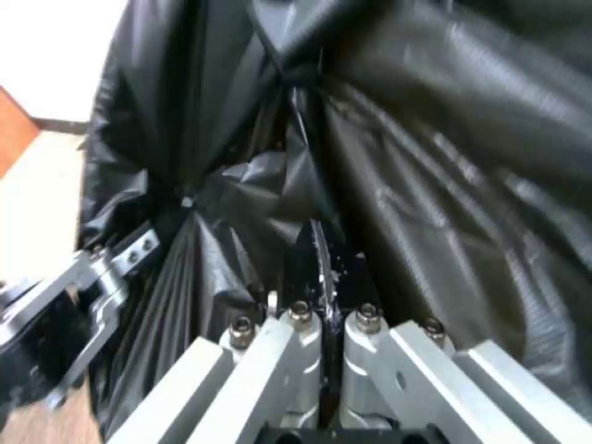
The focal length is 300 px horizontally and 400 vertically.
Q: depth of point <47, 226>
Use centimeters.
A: 104.0 centimeters
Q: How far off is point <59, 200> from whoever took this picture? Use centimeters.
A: 109.4 centimeters
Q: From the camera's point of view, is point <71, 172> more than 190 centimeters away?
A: no
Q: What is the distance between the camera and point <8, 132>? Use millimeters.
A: 1320 millimeters
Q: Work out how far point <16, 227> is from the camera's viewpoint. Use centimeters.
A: 110.8 centimeters
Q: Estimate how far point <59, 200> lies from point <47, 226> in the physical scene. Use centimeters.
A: 9.1 centimeters
